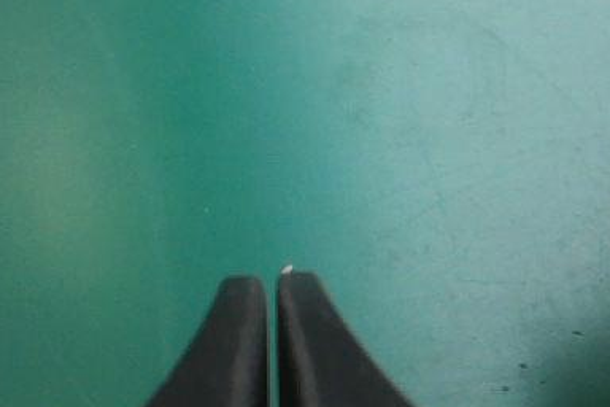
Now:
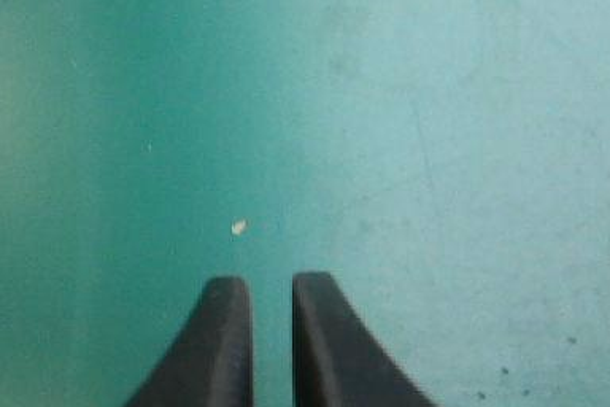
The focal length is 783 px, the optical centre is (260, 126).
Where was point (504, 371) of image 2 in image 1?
[522, 366]
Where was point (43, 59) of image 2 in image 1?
[107, 143]
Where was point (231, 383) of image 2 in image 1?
on the gripper
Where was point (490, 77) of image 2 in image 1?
[485, 112]
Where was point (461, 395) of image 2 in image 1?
[488, 389]
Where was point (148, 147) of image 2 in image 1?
[203, 207]
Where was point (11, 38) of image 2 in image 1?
[79, 129]
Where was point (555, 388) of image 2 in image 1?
[566, 375]
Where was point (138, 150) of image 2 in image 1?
[195, 211]
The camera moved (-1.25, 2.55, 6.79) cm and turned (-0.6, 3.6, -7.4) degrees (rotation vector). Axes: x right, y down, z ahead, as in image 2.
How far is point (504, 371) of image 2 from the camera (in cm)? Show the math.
In image 1: (522, 366)
Lens distortion: small
Corrected for the turn = (522, 366) rotated by (0.6, -3.6, 7.4) degrees = (436, 381)
Shift in x = 436 - 504 = -68 px
Pixels from centre = 436 - 260 = 176 px
Depth = (focal length * move right - pixels from centre * move ahead) / shift = (783 * (-1.25) - 176 * 6.79) / (-68) = (-978.75 - 1195.04) / (-68) = -2173.79 / (-68) = 32.0 cm
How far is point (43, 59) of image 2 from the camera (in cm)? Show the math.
In image 1: (107, 143)
Lens distortion: small
Corrected for the turn = (107, 143) rotated by (0.6, -3.6, 7.4) degrees = (55, 112)
Shift in y = 112 - 59 = 53 px
Pixels from centre = 112 - 126 = -14 px
Depth = (focal length * move down - pixels from centre * move ahead) / shift = (783 * 2.55 - (-14) * 6.79) / 53 = (1996.65 - (-95.06)) / 53 = 2091.71 / 53 = 39.5 cm
